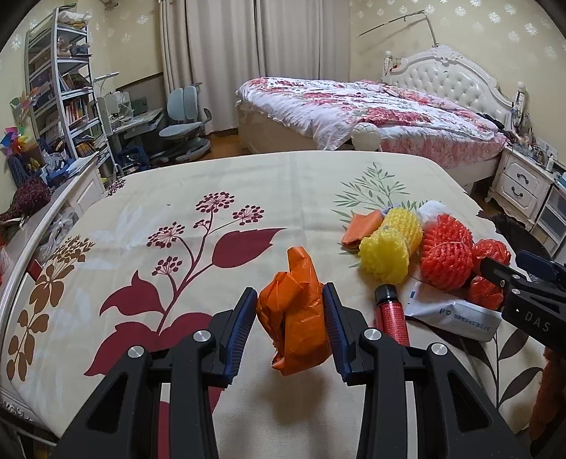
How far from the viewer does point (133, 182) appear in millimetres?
412

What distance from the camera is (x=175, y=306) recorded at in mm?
186

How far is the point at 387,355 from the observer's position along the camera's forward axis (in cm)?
6.1

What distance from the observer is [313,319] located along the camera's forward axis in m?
0.103

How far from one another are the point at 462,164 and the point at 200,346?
1.433 metres

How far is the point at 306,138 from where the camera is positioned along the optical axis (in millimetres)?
799

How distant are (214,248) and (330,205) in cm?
15.6

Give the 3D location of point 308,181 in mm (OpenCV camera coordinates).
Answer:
(39, -74, 344)

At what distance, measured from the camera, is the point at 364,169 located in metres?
0.376

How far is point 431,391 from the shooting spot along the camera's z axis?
0.147 ft

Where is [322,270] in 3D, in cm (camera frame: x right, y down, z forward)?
(3.8, 3.9, 21.1)

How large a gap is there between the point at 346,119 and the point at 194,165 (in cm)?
51.3

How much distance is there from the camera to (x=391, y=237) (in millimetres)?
167

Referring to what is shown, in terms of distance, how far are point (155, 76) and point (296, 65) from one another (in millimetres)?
1778

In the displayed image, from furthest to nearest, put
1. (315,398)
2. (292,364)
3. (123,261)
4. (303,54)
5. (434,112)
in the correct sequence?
(303,54) > (434,112) > (123,261) > (315,398) > (292,364)

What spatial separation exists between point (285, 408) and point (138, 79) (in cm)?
310.2

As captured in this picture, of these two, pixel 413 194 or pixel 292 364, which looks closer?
pixel 292 364

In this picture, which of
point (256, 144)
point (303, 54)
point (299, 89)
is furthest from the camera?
point (303, 54)

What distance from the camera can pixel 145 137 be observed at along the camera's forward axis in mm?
2188

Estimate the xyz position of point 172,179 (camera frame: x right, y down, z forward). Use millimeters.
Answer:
(-213, -98, 396)

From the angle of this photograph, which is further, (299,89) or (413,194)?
(299,89)

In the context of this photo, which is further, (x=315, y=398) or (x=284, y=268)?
(x=284, y=268)

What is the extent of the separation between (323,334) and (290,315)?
0.062 ft
